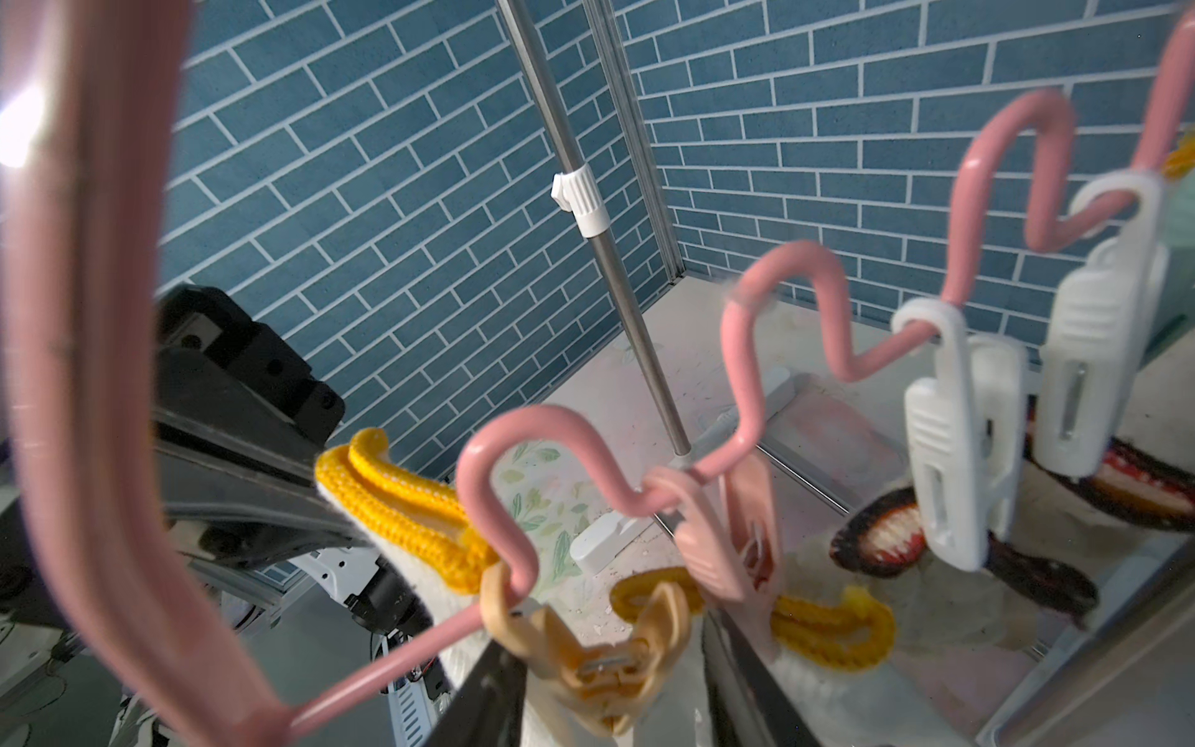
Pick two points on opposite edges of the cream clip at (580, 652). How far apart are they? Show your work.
Real size ≈ 3.6 cm
Edge pixels: (495, 641), (673, 665)
Size in pixels = sqrt((673 - 495)^2 + (665 - 641)^2) = 180 px
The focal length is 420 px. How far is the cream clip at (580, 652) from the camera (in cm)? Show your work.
Depth = focal length * real size / size in pixels = 420 * 3.6 / 180 = 8.4 cm
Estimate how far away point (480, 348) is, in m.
0.812
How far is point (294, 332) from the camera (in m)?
0.633
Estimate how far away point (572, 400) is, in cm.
80.3
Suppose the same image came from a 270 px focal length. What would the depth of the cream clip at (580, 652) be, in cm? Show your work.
Depth = focal length * real size / size in pixels = 270 * 3.6 / 180 = 5.4 cm
